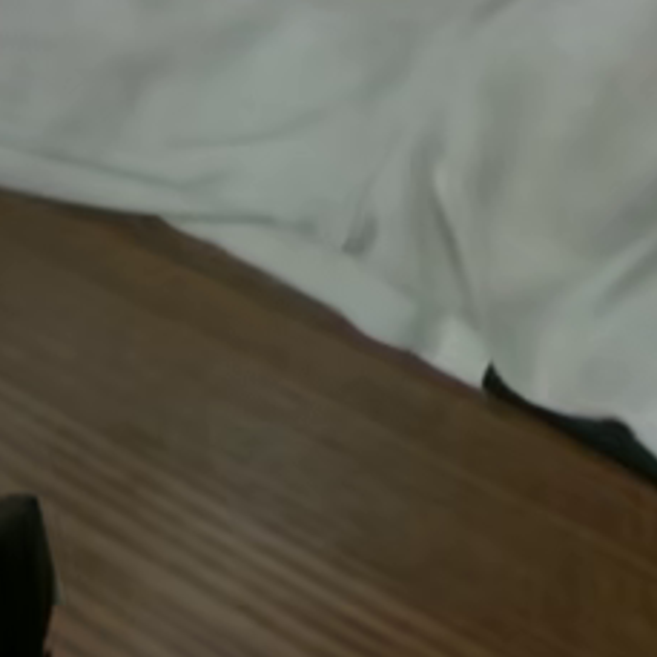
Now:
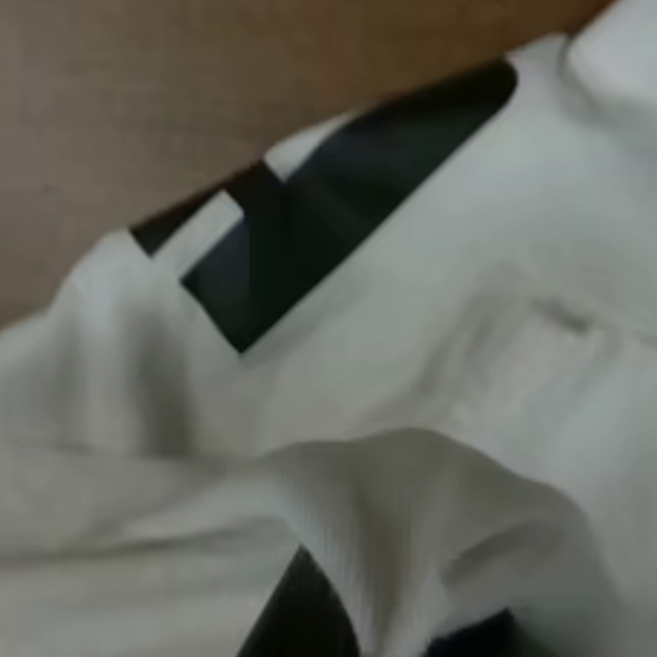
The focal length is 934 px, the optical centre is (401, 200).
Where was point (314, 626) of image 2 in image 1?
on the gripper
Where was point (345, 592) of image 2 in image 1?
on the gripper
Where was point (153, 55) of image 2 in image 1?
out of view
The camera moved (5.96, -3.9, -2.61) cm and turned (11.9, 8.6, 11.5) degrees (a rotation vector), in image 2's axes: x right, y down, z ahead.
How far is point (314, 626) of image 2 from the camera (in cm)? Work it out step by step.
Match in image 1: it moves with the camera, so can't triangulate
Depth ≈ 6.5 cm
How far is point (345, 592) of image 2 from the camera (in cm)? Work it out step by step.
Match in image 1: it moves with the camera, so can't triangulate
Depth ≈ 7.1 cm
